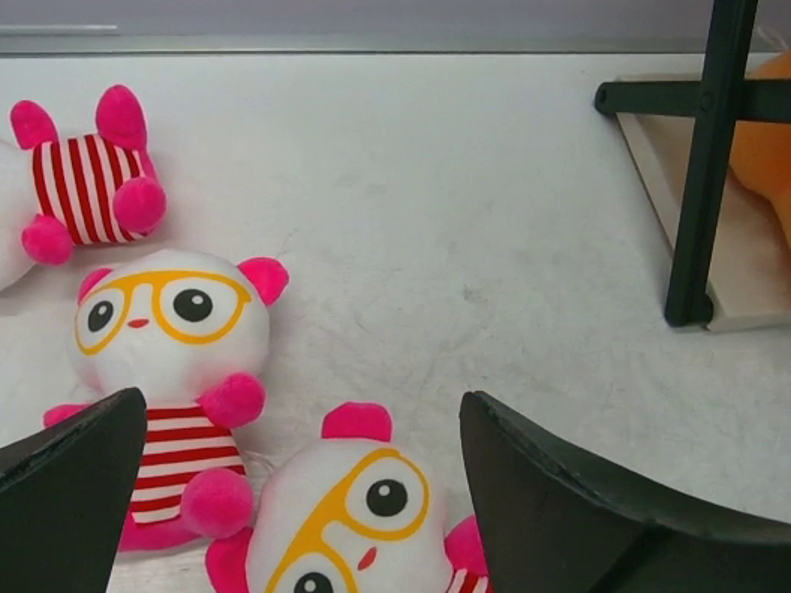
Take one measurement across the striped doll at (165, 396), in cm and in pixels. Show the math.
Real size ≈ 17.4 cm
Edges: (142, 548), (188, 252)
Size in the image = √((188 − 142)² + (548 − 252)²) = 300 px
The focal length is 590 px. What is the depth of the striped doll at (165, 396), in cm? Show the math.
Depth = focal length × real size / size in the image = 590 × 17.4 / 300 = 34.2 cm
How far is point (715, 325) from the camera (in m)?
0.434
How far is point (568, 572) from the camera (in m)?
0.083
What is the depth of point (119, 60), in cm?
53.1
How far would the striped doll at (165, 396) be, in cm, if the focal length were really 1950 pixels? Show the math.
Depth = focal length × real size / size in the image = 1950 × 17.4 / 300 = 113.1 cm
